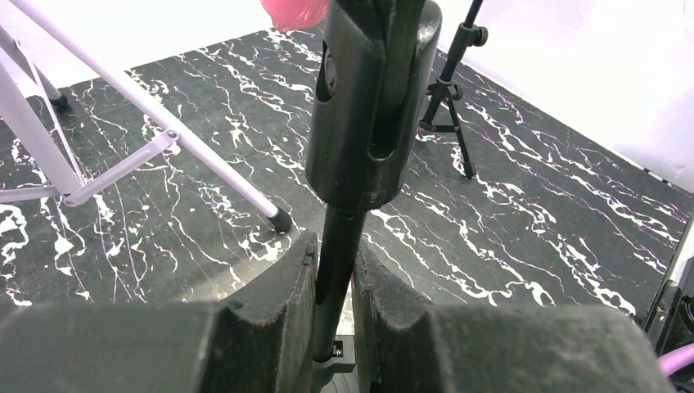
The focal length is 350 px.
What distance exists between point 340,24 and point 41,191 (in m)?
0.360

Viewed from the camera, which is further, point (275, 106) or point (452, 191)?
point (275, 106)

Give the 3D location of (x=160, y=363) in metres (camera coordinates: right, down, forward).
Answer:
(-0.016, 0.014, 0.030)

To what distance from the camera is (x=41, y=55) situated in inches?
18.09

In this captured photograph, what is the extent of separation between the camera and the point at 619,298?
15.45 inches

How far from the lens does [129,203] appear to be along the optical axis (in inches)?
14.97

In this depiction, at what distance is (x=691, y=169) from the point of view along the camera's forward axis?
0.541m

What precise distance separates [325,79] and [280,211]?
29.9 cm

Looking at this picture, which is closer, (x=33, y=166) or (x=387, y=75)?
(x=387, y=75)

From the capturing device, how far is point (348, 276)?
117 millimetres

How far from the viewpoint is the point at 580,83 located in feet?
1.919

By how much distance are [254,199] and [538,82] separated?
566 mm

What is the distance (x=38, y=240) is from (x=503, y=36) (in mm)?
743

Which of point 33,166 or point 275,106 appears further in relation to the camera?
point 275,106

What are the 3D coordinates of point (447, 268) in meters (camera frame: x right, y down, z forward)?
(0.116, 0.074, 0.386)

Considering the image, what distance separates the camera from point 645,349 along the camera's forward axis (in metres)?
0.031

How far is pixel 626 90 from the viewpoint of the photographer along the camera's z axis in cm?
54.7

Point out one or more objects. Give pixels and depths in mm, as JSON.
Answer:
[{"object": "clip", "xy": [372, 98], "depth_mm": 74}]
